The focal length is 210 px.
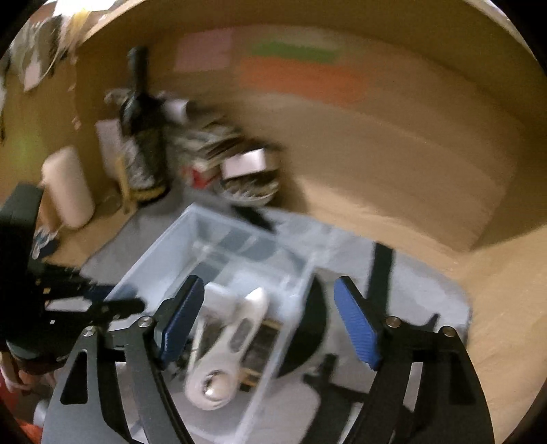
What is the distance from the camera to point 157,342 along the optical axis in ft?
0.21

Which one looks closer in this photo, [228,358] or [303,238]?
[228,358]

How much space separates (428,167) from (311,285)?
0.27m

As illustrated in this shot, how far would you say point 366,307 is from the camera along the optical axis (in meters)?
0.08

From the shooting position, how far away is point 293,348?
20.8 cm

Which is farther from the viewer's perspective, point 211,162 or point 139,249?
point 211,162

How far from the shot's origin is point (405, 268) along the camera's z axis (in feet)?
0.97

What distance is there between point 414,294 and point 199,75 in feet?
1.85

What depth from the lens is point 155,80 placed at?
0.37 metres

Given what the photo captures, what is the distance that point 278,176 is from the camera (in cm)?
39.9

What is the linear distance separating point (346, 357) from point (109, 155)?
55.0 cm

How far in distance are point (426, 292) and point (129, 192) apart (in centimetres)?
58.3

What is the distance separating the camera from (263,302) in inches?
8.97

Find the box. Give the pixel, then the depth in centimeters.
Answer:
(164, 246), 21.5 centimeters

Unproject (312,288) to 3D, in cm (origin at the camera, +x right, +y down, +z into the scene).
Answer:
(6.0, 8.2, 27.1)

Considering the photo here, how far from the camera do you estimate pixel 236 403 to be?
0.504 ft

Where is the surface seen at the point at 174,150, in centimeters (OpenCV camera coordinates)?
(-15.6, -12.9, 31.1)

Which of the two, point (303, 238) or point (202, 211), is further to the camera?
point (303, 238)
